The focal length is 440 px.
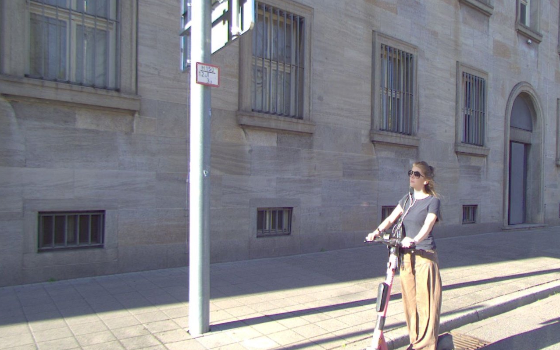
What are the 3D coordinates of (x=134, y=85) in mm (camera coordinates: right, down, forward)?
(-2125, -1273, 6790)

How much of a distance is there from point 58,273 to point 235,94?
3787mm

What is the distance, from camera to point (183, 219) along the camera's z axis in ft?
23.6

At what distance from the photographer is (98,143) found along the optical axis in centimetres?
653

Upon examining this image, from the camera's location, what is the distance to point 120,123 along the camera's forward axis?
673 cm

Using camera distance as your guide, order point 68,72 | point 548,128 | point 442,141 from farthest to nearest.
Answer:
point 548,128 > point 442,141 > point 68,72

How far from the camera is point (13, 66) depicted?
5988 mm

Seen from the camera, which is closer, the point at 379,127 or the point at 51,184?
the point at 51,184

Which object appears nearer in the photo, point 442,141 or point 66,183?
point 66,183

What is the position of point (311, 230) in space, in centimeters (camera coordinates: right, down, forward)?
(63, 106, 866)

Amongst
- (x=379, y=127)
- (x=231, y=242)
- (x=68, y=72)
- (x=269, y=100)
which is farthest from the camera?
(x=379, y=127)

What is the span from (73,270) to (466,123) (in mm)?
10046

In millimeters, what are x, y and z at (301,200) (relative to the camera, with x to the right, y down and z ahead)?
(438, 477, 8510)

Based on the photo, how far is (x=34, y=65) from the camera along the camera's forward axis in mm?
6412

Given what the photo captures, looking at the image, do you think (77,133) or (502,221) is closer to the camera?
(77,133)

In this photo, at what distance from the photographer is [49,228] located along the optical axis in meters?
6.31

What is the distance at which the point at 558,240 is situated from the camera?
10995 millimetres

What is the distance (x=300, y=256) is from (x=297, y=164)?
1.72 metres

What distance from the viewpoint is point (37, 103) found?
6.13 meters

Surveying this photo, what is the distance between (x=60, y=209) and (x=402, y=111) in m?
7.71

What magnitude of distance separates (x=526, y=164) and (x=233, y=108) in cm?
1197

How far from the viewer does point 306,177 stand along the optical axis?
339 inches

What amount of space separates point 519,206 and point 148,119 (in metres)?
12.5
